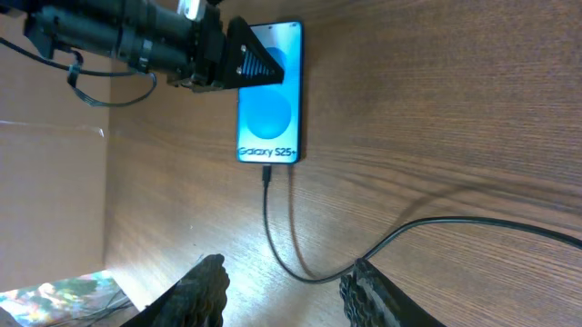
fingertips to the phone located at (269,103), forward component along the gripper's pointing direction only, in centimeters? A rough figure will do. 27 centimeters more.
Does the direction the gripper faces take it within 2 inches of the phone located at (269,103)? yep
